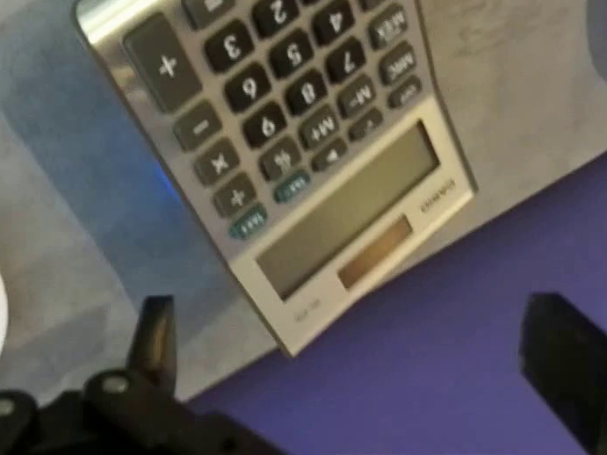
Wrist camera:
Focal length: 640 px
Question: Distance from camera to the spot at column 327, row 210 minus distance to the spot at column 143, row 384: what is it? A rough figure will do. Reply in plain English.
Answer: Relative to the camera, the spot at column 327, row 210 is deeper than the spot at column 143, row 384 by 137 mm.

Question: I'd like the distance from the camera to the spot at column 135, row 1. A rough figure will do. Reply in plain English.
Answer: The scene depth at the spot at column 135, row 1 is 172 mm.

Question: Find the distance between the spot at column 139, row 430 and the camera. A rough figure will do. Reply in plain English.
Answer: The spot at column 139, row 430 lies at roughly 97 mm from the camera.

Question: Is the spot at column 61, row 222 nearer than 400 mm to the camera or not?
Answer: Yes.

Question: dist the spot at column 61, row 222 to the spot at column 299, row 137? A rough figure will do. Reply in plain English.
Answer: The spot at column 61, row 222 and the spot at column 299, row 137 sit about 86 mm from each other.

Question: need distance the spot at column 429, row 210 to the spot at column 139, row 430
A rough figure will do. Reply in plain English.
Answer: distance from the spot at column 429, row 210 to the spot at column 139, row 430 is roughly 212 mm

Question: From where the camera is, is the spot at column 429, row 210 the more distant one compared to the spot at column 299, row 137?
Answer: Yes.

